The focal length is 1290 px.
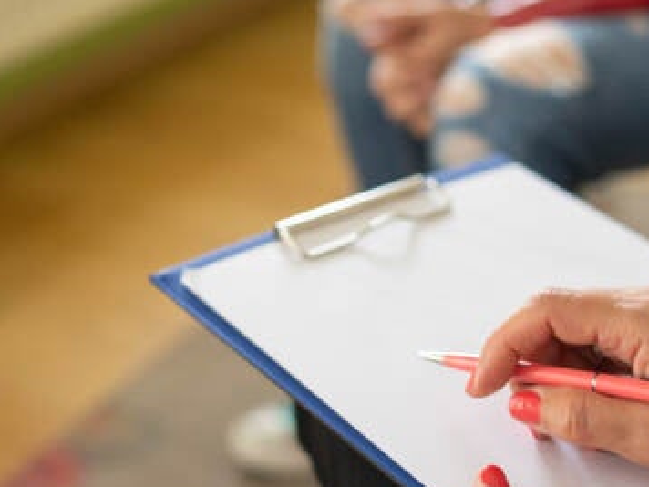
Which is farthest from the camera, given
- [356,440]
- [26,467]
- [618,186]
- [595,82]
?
[618,186]

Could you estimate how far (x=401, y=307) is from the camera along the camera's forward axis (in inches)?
26.7

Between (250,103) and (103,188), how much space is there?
0.38m

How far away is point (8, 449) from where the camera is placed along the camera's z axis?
1602 mm

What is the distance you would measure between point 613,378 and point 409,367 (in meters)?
0.11

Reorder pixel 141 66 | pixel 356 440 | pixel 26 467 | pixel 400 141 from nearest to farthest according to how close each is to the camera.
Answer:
1. pixel 356 440
2. pixel 400 141
3. pixel 26 467
4. pixel 141 66

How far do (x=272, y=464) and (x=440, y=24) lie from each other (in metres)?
0.61

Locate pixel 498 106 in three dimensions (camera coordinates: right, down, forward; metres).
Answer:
(0.14, -0.11, 1.05)

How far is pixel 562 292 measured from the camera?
60 cm

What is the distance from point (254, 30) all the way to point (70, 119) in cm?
50

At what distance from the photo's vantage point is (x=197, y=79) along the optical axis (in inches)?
98.5

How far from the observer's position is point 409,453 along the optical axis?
23.2 inches

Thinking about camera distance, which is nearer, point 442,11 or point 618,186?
point 442,11

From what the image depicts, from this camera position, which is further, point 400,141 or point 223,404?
point 223,404

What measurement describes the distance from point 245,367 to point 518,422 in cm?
114

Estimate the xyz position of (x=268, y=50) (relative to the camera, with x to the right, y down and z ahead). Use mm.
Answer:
(-112, -391, 2605)

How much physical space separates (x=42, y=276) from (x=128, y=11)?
29.8 inches

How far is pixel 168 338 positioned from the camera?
1788 millimetres

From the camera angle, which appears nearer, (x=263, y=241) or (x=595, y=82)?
(x=263, y=241)

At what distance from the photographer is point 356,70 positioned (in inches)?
50.5

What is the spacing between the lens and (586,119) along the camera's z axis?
1054mm

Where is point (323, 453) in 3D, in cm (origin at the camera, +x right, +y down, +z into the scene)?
(0, 11, 70)

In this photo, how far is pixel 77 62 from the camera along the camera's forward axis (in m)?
2.43
